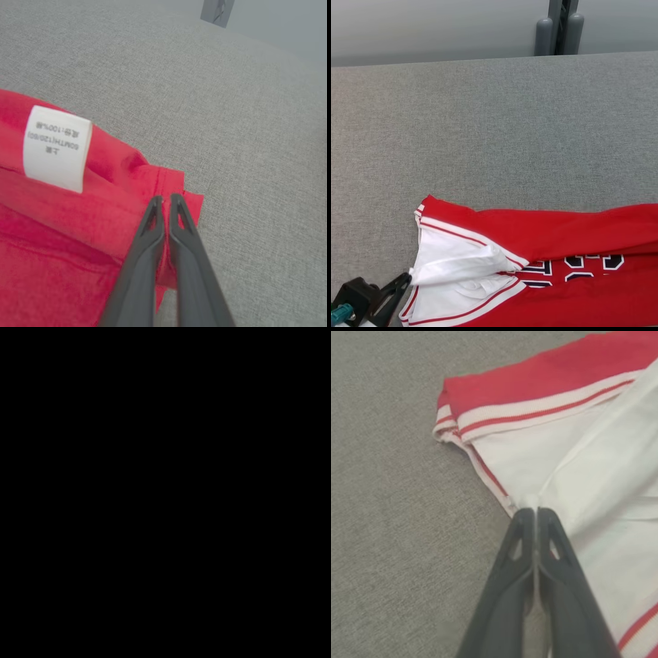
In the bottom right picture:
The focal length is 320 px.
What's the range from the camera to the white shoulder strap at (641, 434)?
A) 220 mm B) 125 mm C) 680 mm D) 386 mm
B)
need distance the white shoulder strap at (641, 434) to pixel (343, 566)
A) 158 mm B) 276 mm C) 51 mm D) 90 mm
A)
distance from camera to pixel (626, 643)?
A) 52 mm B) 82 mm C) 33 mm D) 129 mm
D)
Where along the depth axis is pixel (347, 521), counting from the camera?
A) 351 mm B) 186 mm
B)
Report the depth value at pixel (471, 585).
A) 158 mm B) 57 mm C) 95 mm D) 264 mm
A)
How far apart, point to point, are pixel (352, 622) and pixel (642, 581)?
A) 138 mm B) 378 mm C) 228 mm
A)
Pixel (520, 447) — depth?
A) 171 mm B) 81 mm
A)
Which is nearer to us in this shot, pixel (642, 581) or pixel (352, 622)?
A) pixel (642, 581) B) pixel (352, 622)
A)
